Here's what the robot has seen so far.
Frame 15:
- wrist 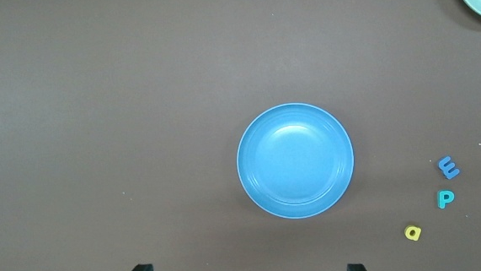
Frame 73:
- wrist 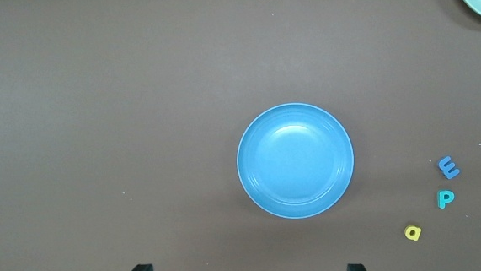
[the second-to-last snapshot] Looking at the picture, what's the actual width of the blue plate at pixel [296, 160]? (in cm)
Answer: Maybe 19.8 centimeters.
